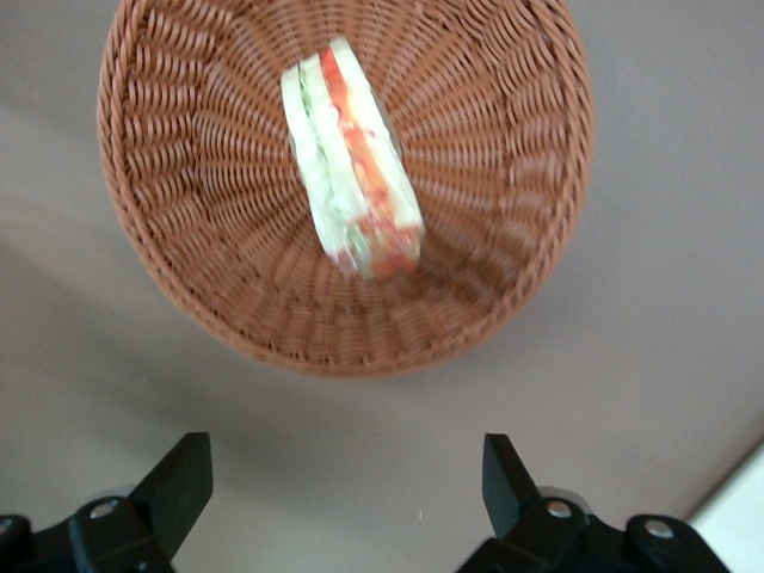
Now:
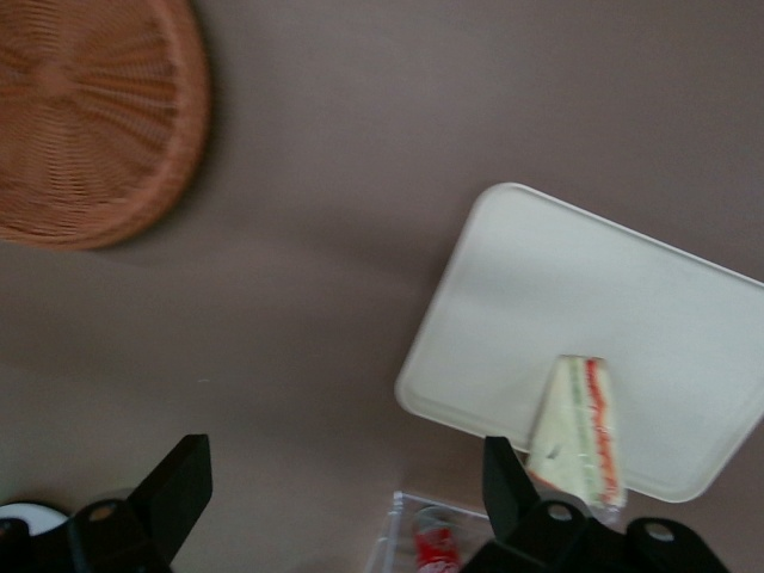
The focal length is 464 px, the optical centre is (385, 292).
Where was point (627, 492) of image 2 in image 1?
out of view
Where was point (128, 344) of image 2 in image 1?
[339, 465]
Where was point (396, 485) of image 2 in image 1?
out of view
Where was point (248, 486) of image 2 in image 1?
out of view
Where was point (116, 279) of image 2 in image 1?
[346, 393]
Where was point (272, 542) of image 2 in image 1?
out of view
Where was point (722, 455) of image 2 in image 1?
out of view
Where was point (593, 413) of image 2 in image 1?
out of view
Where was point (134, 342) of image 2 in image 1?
[347, 464]
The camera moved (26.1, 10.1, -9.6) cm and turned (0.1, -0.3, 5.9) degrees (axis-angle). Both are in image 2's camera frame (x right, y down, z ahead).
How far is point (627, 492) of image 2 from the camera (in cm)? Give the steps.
Match in image 1: out of view, so can't triangulate
Depth: about 54.5 cm
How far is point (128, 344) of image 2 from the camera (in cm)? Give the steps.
Match in image 1: (339, 465)
Lens distortion: small
Corrected for the turn = (339, 465) rotated by (-0.1, 0.3, -5.9) degrees = (359, 470)
Parallax in x = 359 - 128 = 231 px
Pixels from centre = 359 - 385 = -26 px
Depth = (focal length * move right - pixels from centre * move ahead) / parallax = (464 * 26.1 - (-26) * (-9.6)) / 231 = (12110.4 - 249.6) / 231 = 11860.8 / 231 = 51.3 cm
